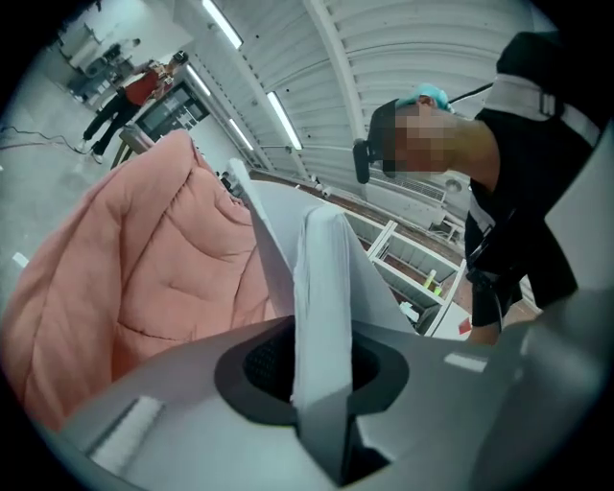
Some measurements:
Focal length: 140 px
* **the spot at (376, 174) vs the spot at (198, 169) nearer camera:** spot at (198, 169)
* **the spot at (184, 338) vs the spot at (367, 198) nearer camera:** spot at (184, 338)
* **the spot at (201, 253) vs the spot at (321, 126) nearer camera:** spot at (201, 253)
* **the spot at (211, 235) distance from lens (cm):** 41.2
